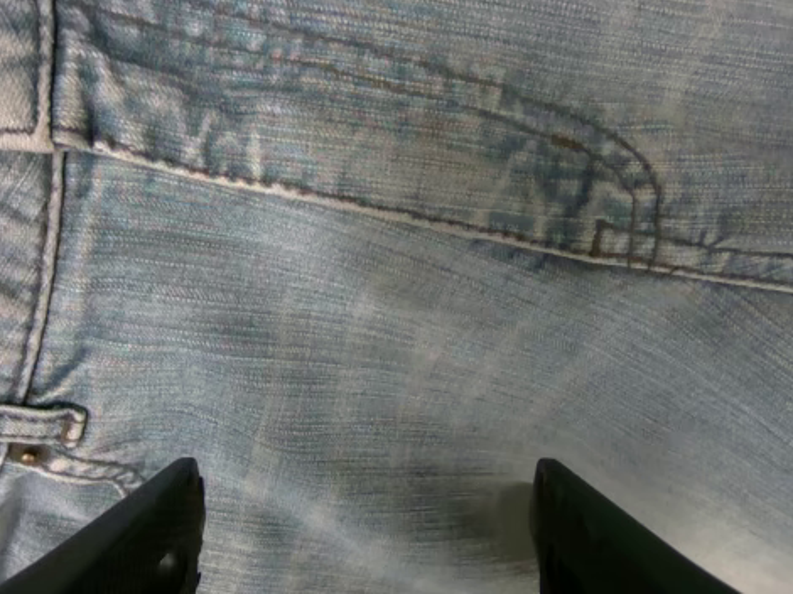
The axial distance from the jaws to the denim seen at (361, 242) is 10.8 cm.
